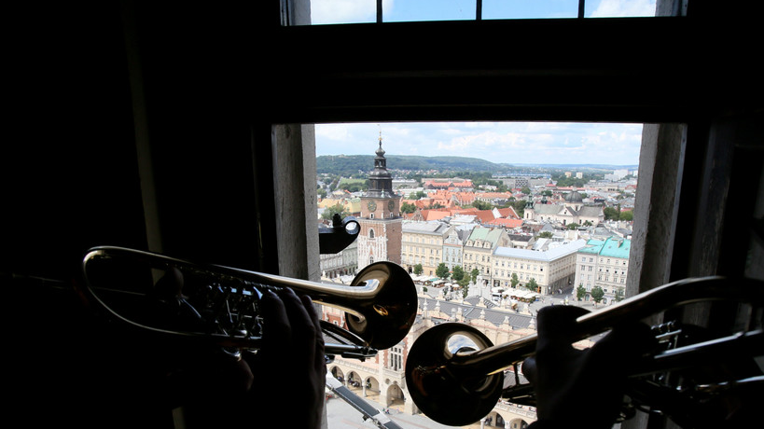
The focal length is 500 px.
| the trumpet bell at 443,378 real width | 5.1 inches |
